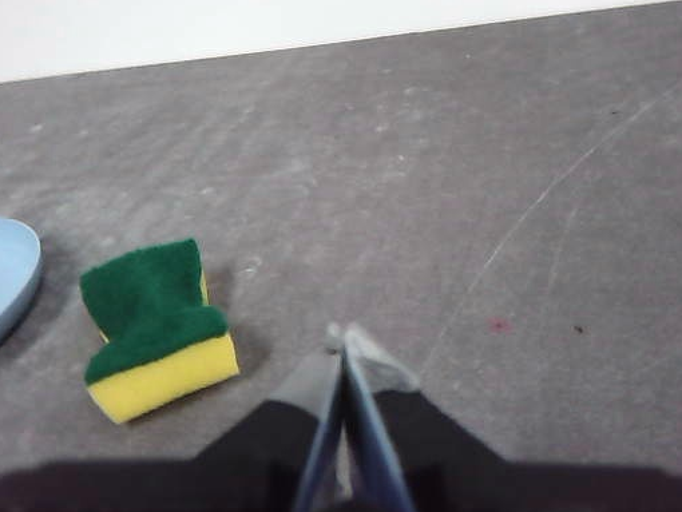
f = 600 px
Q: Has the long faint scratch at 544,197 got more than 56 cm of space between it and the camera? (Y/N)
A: N
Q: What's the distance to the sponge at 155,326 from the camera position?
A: 29.6 cm
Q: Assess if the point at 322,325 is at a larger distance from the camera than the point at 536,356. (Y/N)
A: Y
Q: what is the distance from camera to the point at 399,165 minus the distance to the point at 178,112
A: -18.3 cm
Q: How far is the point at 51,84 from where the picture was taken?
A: 82.9 cm
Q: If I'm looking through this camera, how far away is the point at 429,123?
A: 51.6 cm
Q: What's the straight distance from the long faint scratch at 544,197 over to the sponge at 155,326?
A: 25.3 cm
